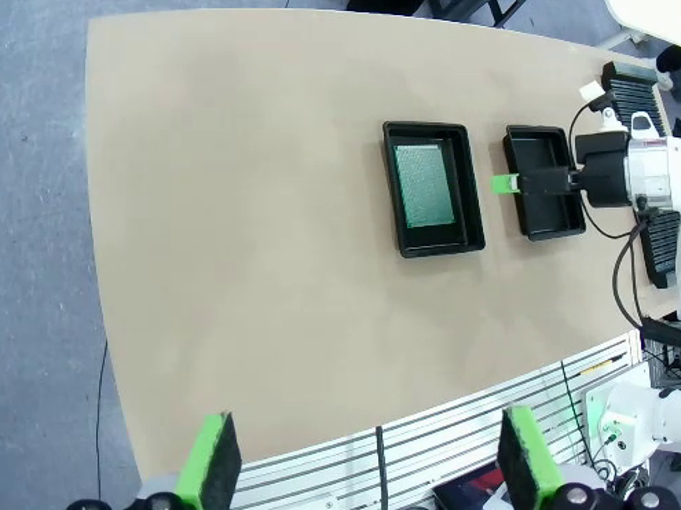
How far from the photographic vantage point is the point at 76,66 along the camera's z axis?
1.319 meters

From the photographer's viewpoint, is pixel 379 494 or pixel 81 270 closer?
pixel 379 494

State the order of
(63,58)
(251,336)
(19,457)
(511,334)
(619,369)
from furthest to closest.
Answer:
(63,58) → (19,457) → (619,369) → (511,334) → (251,336)

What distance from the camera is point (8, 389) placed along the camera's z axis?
1160 mm

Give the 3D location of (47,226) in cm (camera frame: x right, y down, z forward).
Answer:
(-84.1, -8.7, 125.4)

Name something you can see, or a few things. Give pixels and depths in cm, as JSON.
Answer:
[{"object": "BCB", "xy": [428, 179], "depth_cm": 70.4}]

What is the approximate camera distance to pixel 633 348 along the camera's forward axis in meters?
1.023

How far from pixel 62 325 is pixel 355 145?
1.049 meters

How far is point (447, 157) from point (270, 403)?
16.98 inches

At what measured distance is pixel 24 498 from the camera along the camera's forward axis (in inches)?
44.39

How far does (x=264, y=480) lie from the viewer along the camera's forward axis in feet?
2.252

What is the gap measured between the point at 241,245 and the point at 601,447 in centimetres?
88.2

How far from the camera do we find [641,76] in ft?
2.947

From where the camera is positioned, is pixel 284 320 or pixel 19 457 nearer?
pixel 284 320

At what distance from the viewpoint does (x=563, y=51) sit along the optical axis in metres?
0.868

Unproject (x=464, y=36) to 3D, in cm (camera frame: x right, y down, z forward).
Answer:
(20.6, -37.4, 77.2)

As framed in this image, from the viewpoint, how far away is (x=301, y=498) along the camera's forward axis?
2.315 feet

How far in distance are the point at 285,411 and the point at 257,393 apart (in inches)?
1.63
